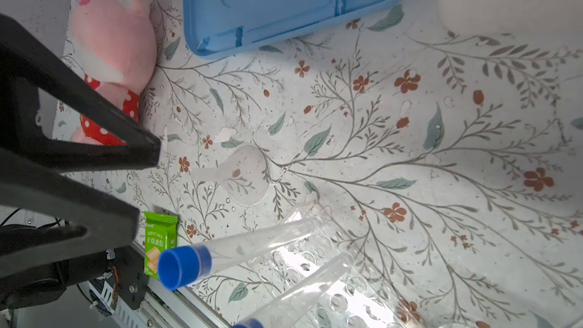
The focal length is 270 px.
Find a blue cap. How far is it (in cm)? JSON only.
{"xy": [183, 262], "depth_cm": 11.1}
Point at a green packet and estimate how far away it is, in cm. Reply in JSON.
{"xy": [161, 224], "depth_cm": 34.3}
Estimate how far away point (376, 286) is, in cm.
22.7
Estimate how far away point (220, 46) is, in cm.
29.8
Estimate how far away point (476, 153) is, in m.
0.191
